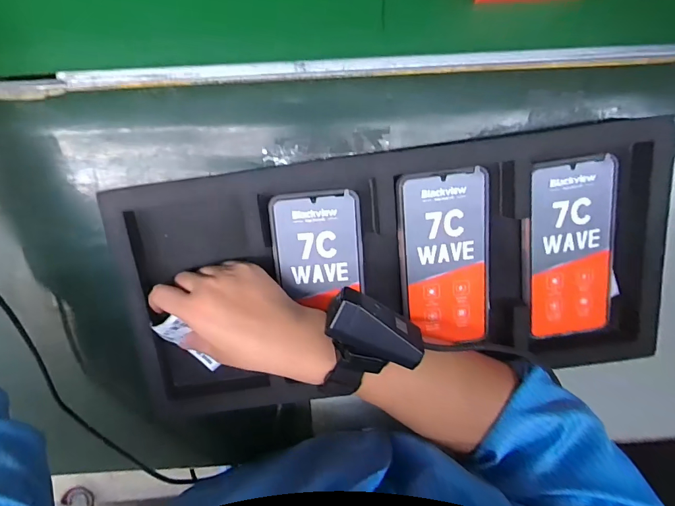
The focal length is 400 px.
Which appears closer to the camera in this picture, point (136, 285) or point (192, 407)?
point (136, 285)

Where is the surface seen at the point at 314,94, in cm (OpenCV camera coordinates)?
(-2.2, -14.1, 35.3)

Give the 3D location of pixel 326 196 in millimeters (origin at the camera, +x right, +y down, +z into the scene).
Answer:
(-11, -49, 342)

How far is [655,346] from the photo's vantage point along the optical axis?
394 millimetres

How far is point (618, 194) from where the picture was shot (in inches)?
14.50

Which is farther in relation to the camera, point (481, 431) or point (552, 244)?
point (552, 244)

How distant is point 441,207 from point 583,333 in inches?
7.19

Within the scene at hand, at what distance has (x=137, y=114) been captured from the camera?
1.110 feet

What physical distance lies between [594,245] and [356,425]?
276 millimetres

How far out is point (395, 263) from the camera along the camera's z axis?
0.373 meters

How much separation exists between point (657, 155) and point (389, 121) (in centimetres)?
22.0

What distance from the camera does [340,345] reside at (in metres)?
0.279

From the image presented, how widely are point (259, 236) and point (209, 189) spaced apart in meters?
0.060

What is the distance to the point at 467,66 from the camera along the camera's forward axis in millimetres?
365

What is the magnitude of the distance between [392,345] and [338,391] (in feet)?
0.209

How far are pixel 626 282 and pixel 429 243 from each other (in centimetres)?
18.9

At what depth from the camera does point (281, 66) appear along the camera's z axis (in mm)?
349

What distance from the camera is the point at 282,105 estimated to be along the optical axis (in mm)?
350

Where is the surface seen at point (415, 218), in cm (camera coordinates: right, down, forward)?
(6.7, -3.0, 35.4)

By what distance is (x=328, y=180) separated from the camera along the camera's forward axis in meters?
0.350

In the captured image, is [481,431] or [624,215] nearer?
[481,431]
